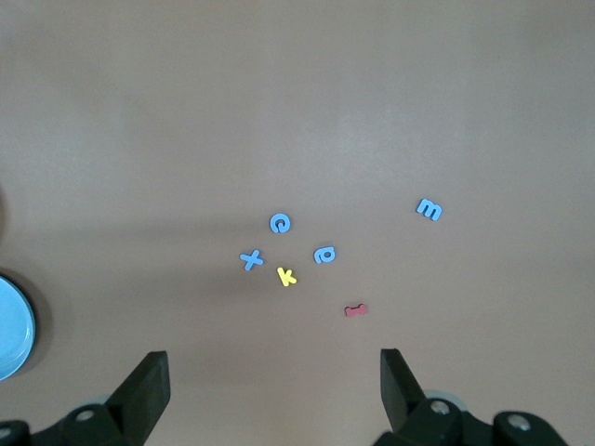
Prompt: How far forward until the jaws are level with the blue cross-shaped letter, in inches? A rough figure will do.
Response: 16

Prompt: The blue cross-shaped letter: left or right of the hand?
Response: left

